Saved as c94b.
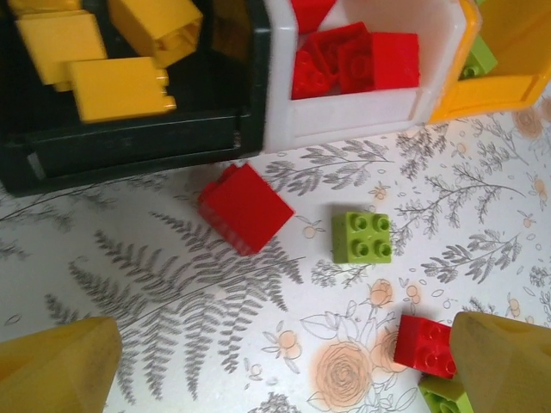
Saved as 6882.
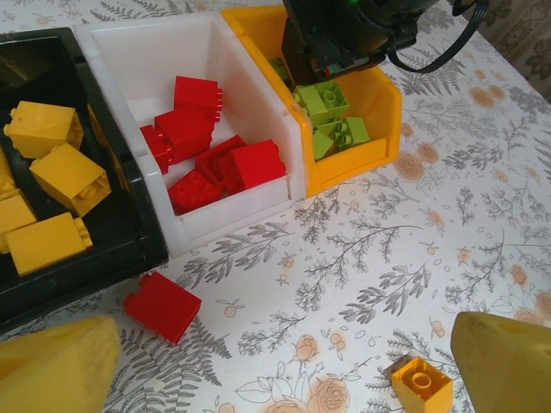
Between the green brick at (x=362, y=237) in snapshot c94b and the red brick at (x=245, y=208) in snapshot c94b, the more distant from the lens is the green brick.
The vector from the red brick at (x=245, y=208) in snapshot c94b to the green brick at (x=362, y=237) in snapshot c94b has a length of 78 mm.
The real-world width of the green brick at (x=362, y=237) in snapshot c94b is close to 36 mm.
